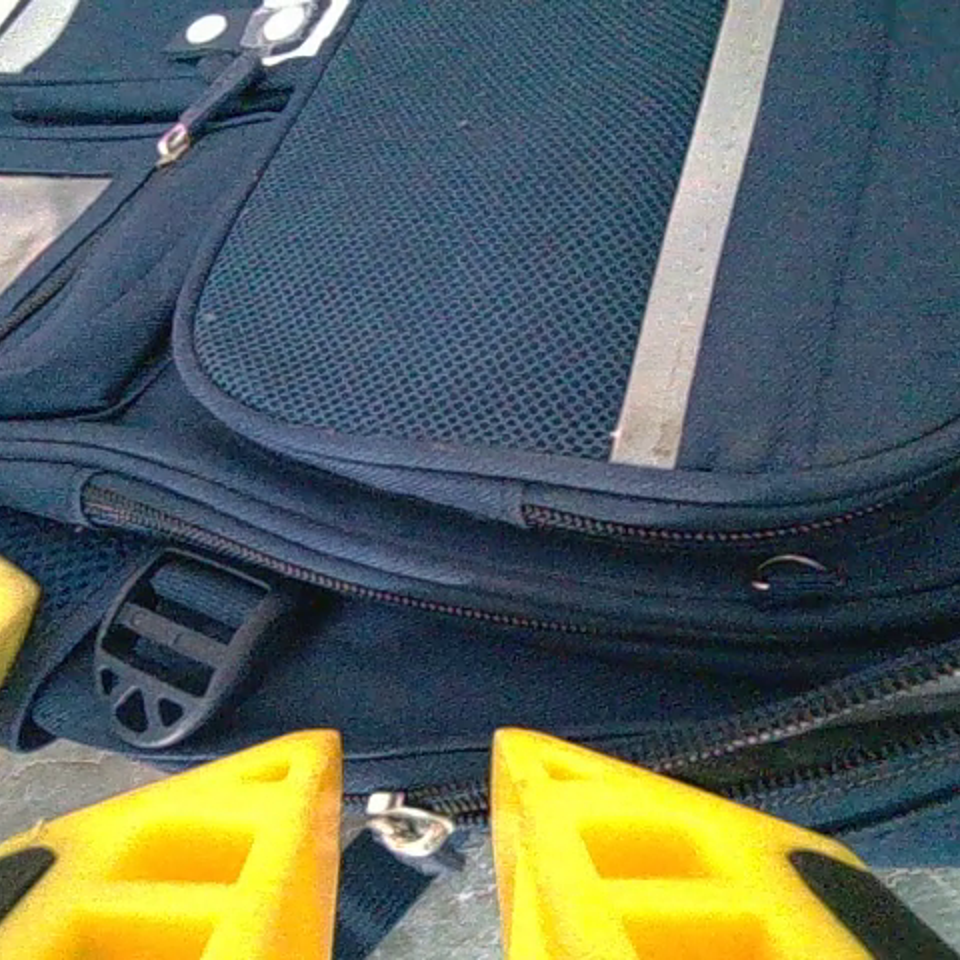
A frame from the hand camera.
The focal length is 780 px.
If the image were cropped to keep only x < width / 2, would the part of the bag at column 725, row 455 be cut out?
Yes
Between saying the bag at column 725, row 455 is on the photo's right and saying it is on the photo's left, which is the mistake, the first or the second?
The second
